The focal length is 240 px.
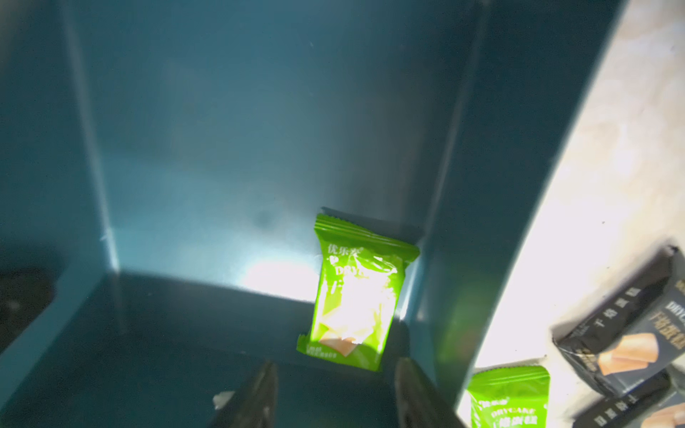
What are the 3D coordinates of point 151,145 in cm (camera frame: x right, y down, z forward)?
(-10.0, -3.8, 12.8)

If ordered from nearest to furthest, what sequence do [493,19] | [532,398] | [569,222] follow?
[493,19] → [569,222] → [532,398]

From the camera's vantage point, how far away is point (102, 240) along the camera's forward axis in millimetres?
142

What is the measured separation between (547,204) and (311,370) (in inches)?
6.72

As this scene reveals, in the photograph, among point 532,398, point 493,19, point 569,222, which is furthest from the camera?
point 532,398

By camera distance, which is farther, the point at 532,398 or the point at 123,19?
the point at 532,398

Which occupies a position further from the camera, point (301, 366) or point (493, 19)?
point (301, 366)

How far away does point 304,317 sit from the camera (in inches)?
6.12

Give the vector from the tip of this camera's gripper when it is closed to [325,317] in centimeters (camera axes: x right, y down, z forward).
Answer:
(-1.2, 0.1, 4.4)

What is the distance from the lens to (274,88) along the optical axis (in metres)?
0.118

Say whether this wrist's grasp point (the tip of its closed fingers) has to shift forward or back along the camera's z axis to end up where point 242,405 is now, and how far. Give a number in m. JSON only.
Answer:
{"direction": "back", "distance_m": 0.027}

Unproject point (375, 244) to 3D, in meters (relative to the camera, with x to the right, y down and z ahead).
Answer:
(0.020, 0.012, 0.131)

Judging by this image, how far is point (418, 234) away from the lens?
0.449ft

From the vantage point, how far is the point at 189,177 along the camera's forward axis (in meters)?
0.132

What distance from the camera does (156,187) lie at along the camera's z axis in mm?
135

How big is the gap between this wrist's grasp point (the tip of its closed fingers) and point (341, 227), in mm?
61

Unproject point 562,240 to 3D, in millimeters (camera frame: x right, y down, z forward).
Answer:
(127, 10, 136)

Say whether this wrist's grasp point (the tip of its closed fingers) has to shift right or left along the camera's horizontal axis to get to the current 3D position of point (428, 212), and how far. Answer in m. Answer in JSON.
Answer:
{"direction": "right", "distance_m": 0.045}

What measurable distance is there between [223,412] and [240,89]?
123 millimetres

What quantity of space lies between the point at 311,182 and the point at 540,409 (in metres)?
0.199

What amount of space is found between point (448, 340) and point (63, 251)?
19.4 cm

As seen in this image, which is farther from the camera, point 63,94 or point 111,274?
point 111,274

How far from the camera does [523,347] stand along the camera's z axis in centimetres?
15.9

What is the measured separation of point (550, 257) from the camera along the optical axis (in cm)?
13.9

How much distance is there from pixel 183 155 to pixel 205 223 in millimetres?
36

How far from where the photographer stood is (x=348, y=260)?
0.130 meters

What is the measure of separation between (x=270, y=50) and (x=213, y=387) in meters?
0.177
